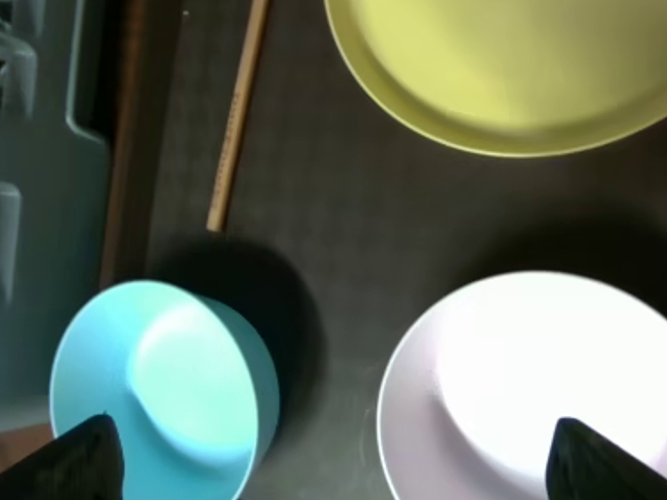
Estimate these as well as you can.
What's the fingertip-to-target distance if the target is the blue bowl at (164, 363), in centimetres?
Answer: About 24 centimetres.
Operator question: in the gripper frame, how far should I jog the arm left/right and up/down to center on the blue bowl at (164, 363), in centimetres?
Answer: 9 centimetres left, then 11 centimetres down.
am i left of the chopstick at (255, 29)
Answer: Nope.
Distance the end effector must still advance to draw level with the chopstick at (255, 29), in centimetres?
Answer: About 25 centimetres.
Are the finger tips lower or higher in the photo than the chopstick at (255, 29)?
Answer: Lower.
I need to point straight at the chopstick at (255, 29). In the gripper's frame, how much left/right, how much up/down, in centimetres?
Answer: 4 centimetres left, then 5 centimetres up.
